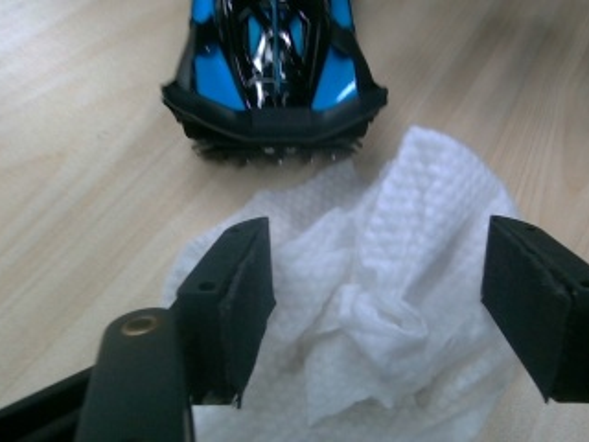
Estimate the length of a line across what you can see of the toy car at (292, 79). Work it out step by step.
Actual size ≈ 6.5 cm
Edge pixels: (175, 79), (372, 79)
Size in pixels = 372 - 175 = 197 px
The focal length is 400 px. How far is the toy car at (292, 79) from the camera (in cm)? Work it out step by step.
Depth = focal length · actual size / size in pixels = 400 · 6.5 / 197 = 13.2 cm
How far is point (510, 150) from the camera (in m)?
0.17
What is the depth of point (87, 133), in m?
0.15
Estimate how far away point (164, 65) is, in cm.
16.7
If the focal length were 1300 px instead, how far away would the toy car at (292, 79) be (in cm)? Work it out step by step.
Depth = focal length · actual size / size in pixels = 1300 · 6.5 / 197 = 42.9 cm
